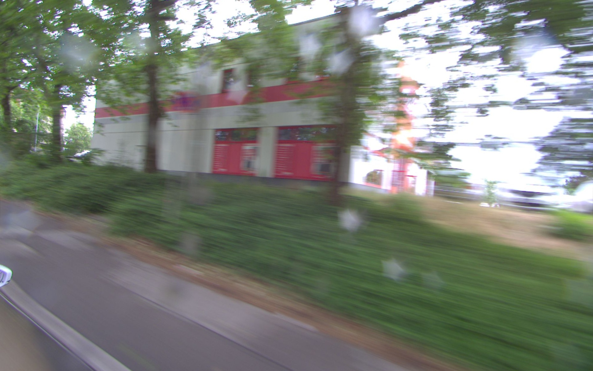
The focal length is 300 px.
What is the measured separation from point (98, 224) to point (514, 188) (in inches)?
504

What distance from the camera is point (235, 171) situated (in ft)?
56.1

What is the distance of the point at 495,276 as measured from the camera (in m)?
3.80

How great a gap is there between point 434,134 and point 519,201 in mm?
5852

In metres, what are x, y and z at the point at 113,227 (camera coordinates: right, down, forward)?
(-3.73, 0.66, 6.17)

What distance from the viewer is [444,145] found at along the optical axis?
758 cm

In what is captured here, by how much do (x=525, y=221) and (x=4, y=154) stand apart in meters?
21.1

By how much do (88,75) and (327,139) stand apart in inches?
320

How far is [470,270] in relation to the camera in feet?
12.0

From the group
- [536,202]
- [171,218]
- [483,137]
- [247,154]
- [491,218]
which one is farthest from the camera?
[247,154]

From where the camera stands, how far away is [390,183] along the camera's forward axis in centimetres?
1828

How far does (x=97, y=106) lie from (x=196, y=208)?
24.7 m

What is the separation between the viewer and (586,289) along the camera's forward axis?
4.06m

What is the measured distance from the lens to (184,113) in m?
5.55

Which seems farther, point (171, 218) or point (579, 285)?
point (171, 218)

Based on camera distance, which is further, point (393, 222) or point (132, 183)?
point (132, 183)

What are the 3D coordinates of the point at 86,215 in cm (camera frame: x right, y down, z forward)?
(-507, 51, 733)

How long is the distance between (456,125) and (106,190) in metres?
8.00

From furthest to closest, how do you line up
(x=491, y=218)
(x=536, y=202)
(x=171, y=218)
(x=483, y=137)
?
(x=536, y=202) > (x=491, y=218) > (x=483, y=137) > (x=171, y=218)

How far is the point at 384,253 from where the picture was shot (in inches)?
172

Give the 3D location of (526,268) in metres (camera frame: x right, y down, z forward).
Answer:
(3.30, 1.04, 4.40)

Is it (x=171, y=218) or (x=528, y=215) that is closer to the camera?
(x=171, y=218)

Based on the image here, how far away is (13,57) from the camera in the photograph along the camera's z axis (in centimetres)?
799
